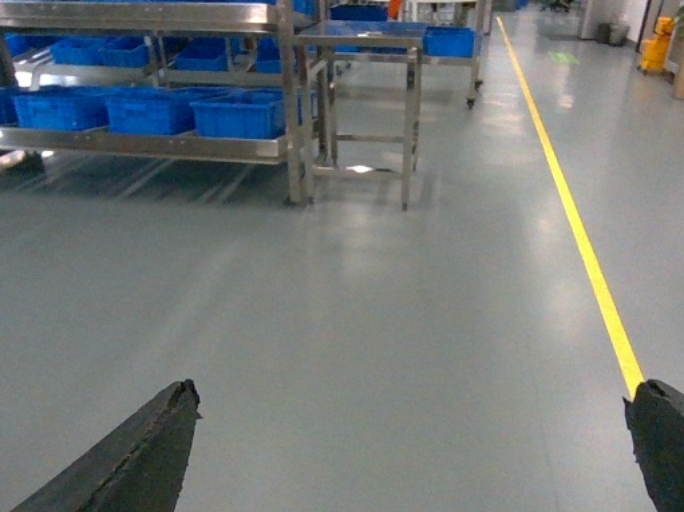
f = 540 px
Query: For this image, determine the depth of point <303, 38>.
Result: approximately 227.2 cm
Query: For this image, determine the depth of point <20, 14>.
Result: approximately 235.4 cm
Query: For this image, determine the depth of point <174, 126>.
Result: approximately 254.1 cm
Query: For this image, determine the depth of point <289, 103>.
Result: approximately 241.2 cm
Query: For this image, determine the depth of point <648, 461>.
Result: approximately 9.1 cm
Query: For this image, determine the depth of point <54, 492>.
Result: approximately 7.1 cm
